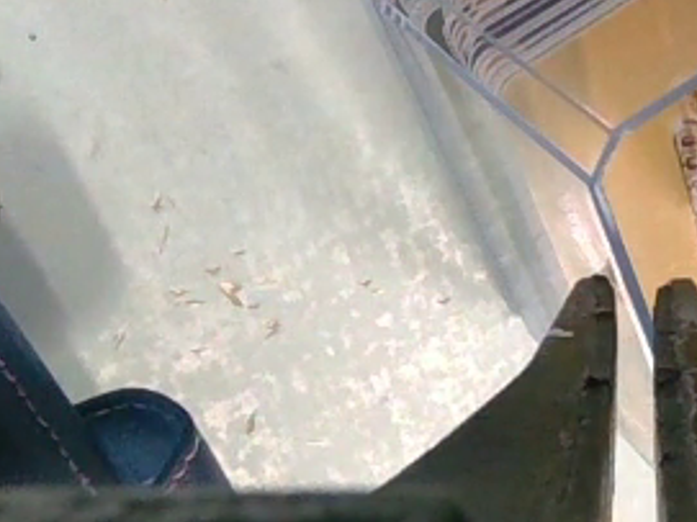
### Depth check: is the spot at (664, 63) in front of the spot at (248, 70) from the camera's point of view?
yes

### Give me the depth of the spot at (114, 423).
6.5 inches

### For this photo, is the spot at (420, 317) or the spot at (132, 461) closer to the camera?
the spot at (132, 461)

